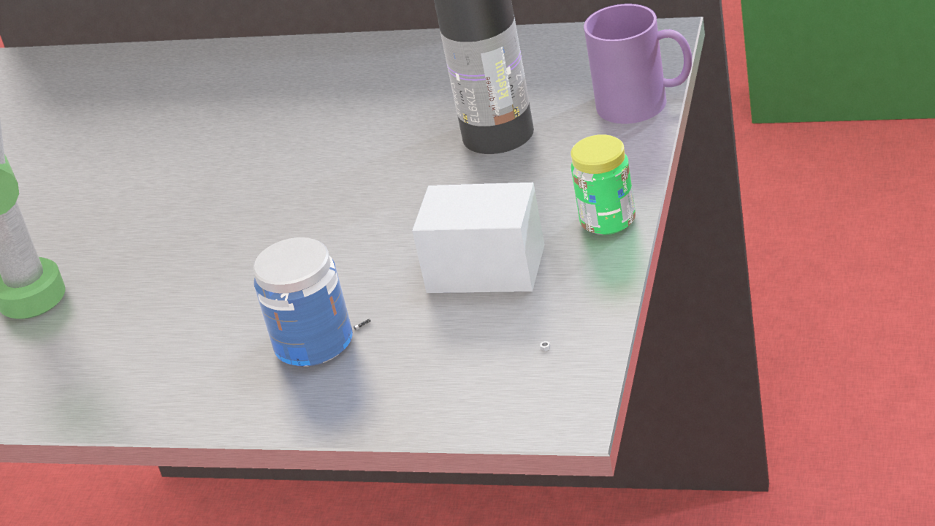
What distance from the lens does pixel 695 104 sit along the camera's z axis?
2554mm

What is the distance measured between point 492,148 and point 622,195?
9.73 inches

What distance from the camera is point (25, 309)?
6.768ft

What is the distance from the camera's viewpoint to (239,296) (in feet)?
6.69

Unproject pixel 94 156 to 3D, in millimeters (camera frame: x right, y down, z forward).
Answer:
(-477, -136, 2339)

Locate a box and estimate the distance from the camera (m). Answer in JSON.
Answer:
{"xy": [479, 238], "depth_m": 1.924}

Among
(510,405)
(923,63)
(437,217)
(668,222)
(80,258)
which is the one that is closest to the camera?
(510,405)

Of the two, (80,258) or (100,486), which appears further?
(100,486)

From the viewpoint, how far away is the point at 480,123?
7.093 ft

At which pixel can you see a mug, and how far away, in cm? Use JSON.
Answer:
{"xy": [630, 63], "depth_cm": 213.9}

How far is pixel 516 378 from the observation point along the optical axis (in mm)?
1844

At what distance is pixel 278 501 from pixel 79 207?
3.418ft

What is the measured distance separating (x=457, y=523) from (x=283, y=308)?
1.25 meters

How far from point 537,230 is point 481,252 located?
3.21 inches

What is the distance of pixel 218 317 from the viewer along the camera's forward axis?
201.5 centimetres

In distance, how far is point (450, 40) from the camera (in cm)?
210.8

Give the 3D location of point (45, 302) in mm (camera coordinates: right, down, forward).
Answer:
(-477, 44, 2069)

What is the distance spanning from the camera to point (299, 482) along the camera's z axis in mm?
3190
